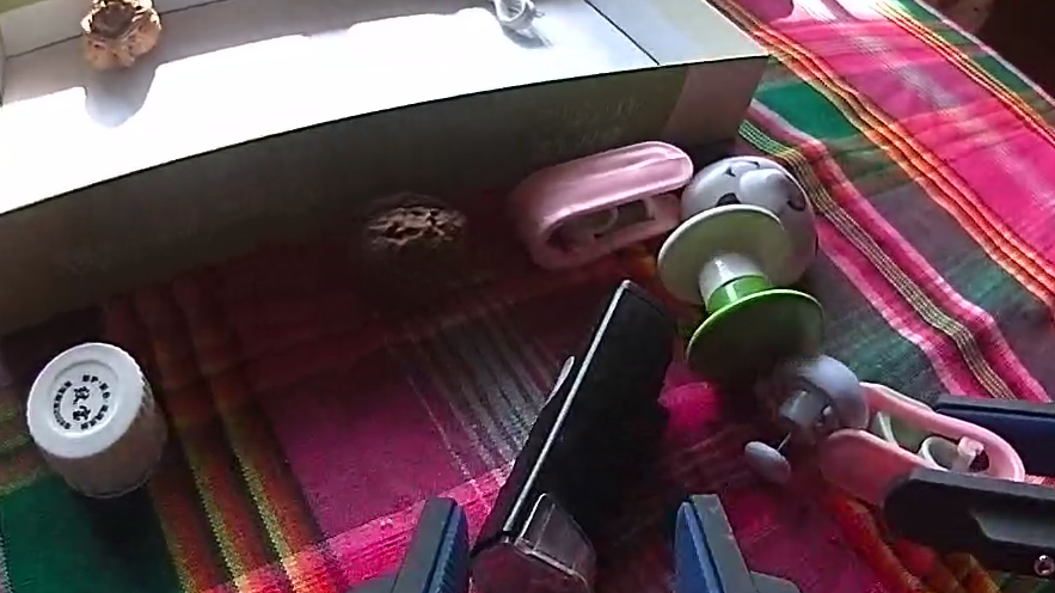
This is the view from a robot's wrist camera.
Prompt: Pushed sideways the long way to the frame's border, which border does the walnut located at (120,24) hit, left or right?
Options: left | right
Response: right

Prompt: If you cut out the black flashlight located at (589,439) and the white jar located at (91,410) and pasted them in a row keeping their left-to-right order, which would be leftmost, the white jar located at (91,410) or the black flashlight located at (589,439)?
Options: the white jar | the black flashlight
Response: the white jar

Prompt: Turning the photo upside down by flipping it top to bottom, on which side would the white jar located at (91,410) appear, left or right?
Options: left | right
Response: left

Prompt: For a person standing where the camera is and facing the same way, which hand, left or right, is nearer to the open green box located at (330,170)?
Options: right | left
Response: left

Prompt: Which direction, left or right, would the black flashlight located at (589,439) need to go to end up on the other side of the walnut located at (120,24) as seen by the camera?
Options: left | right
Response: left

